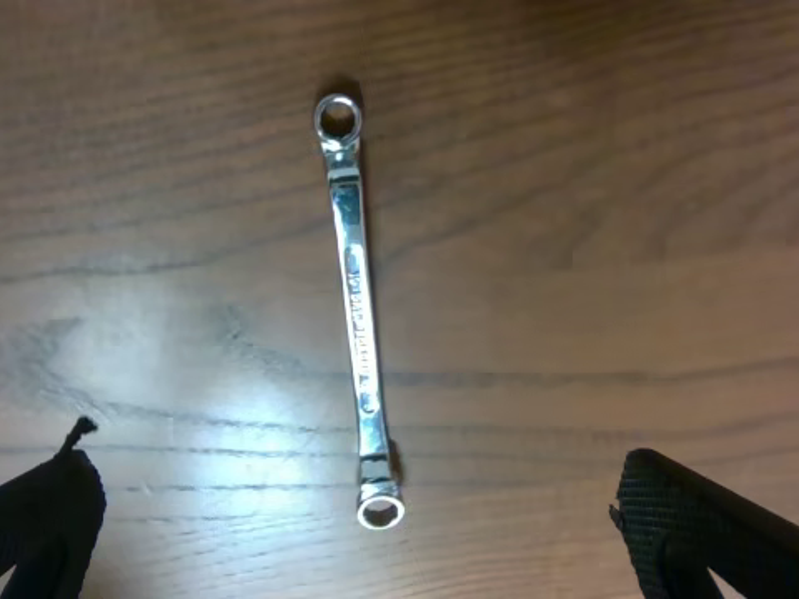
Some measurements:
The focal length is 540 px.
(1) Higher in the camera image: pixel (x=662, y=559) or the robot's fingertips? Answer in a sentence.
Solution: In the camera image, the robot's fingertips appear higher than pixel (x=662, y=559).
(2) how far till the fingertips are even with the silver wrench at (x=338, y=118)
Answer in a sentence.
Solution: Moving straight along its axis, the tool tip reaches the level of the silver wrench at (x=338, y=118) after 0.112 m.
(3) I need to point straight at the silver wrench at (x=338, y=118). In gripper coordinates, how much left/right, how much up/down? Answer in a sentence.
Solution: In the gripper's own frame, pointing the fingers straight at the silver wrench at (x=338, y=118) calls for a shift of 0.006 m left and 0.051 m up.
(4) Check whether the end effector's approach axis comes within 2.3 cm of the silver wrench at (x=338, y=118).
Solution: nope
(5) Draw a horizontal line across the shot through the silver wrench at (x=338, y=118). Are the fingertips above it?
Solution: Nope.
